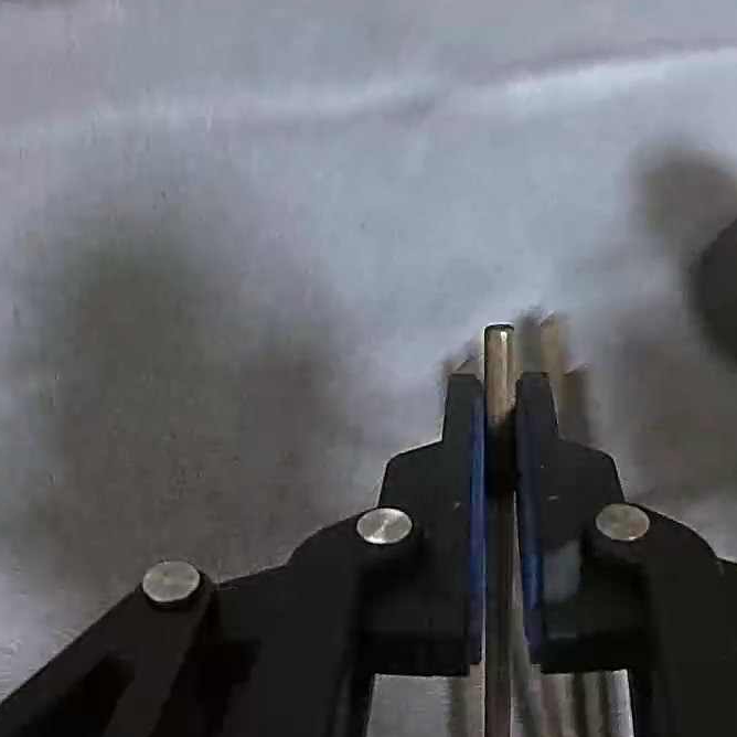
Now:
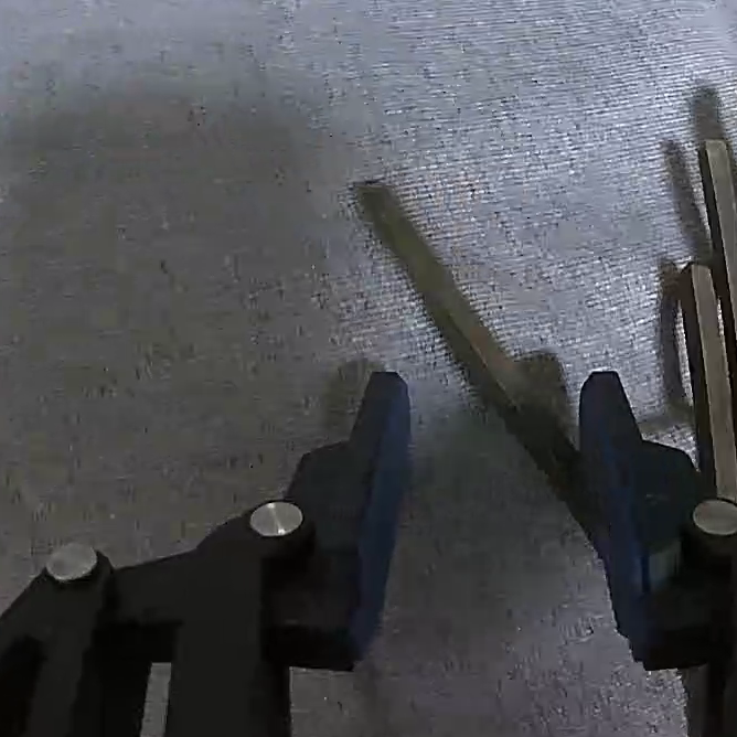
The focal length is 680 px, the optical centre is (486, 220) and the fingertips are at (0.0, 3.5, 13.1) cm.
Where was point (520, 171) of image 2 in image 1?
[396, 381]
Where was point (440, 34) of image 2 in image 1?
[350, 288]
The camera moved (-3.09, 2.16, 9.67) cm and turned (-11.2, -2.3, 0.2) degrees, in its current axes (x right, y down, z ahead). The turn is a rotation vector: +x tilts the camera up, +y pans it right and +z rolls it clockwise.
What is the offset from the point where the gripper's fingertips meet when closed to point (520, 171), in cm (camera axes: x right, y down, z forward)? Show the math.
In image 1: (396, 381)
Lens distortion: small
Corrected for the turn = (396, 381) rotated by (11.2, 2.3, -0.2) degrees = (426, 245)
Parallax in x = 426 - 520 = -94 px
Pixels from centre = 426 - 486 = -60 px
Depth = (focal length × move right - pixels from centre × move ahead) / parallax = (680 × (-3.09) - (-60) × 9.67) / (-94) = (-2101.2 - (-580.2)) / (-94) = -1521 / (-94) = 16.2 cm
Right of the camera = (x - centre x) × depth / focal length = (520 - 486) × 16.2 / 680 = 0.8 cm
Down from the camera = (y - centre y) × depth / focal length = (171 - 220) × 16.2 / 680 = -1.2 cm
From the fingertips = (right, down, depth) - fingertips = (0.8, -1.2, 16.2) - (0.0, 3.5, 13.1) = (0.8, -4.7, 3.1) cm
Between the fingers? no
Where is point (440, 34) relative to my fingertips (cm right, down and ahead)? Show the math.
In image 1: (350, 288)
Lens distortion: small
Corrected for the turn = (350, 288) rotated by (11.2, 2.3, -0.2) degrees = (378, 155)
Parallax in y = 155 - 34 = 121 px
Pixels from centre = 155 - 220 = -65 px
Depth = (focal length × move down - pixels from centre × move ahead) / parallax = (680 × 2.16 - (-65) × 9.67) / 121 = (1468.8 - (-628.55)) / 121 = 2097.35 / 121 = 17.3 cm
Right of the camera = (x - centre x) × depth / focal length = (440 - 486) × 17.3 / 680 = -1.2 cm
Down from the camera = (y - centre y) × depth / focal length = (34 - 220) × 17.3 / 680 = -4.7 cm
From the fingertips = (right, down, depth) - fingertips = (-1.2, -4.7, 17.3) - (0.0, 3.5, 13.1) = (-1.2, -8.2, 4.2) cm
Between the fingers? no
